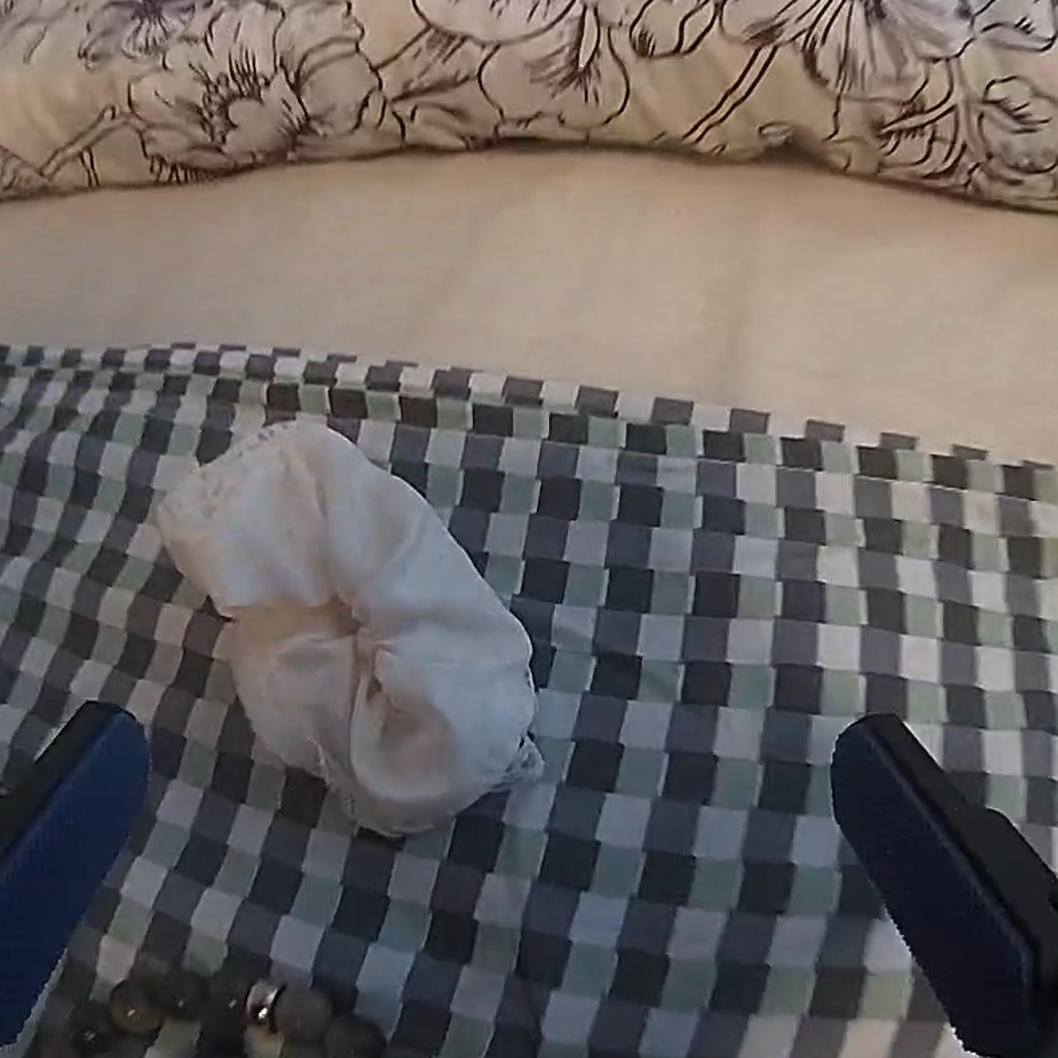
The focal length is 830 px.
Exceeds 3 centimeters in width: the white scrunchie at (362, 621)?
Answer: Yes.
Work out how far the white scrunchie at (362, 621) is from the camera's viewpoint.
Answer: 153 millimeters.
